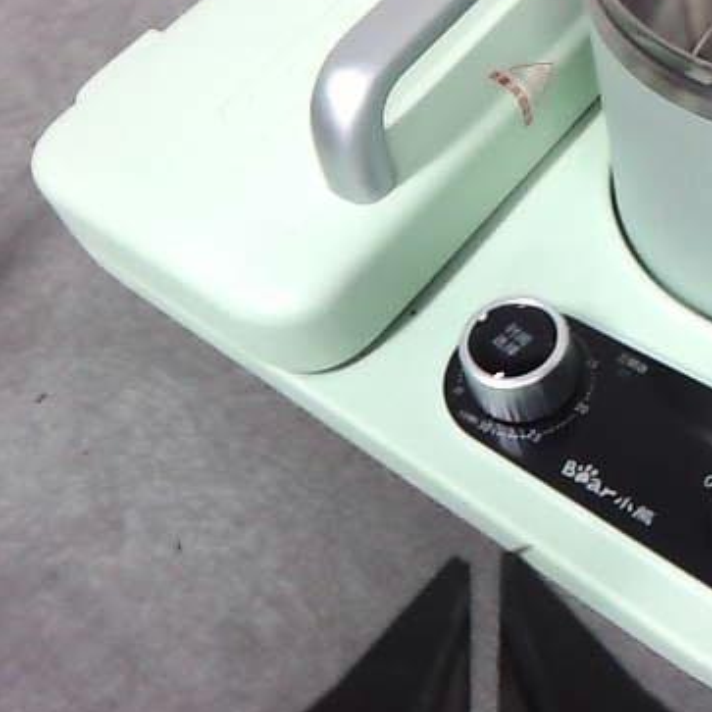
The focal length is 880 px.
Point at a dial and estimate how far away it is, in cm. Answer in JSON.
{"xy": [518, 352], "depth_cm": 25.2}
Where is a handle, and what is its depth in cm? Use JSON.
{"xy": [401, 28], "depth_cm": 26.1}
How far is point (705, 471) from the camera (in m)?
0.241
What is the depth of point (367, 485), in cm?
32.8
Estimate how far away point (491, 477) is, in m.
0.255
